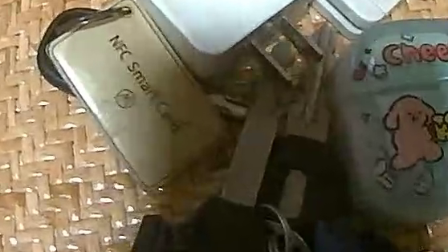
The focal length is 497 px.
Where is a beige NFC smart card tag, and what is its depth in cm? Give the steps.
Location: (141, 102)
Endpoints: (89, 20), (190, 163)
Span in pixels = sqrt((190 - 89)^2 + (163 - 20)^2) = 175 px
Physical span: about 5.0 cm
Distance from the camera = focal length * physical span / span in pixels = 497 * 5.0 / 175 = 14.2 cm
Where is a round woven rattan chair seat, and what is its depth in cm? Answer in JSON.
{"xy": [12, 190], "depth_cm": 13.5}
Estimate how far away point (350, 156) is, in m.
0.127
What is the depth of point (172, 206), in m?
0.139
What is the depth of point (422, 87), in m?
0.128
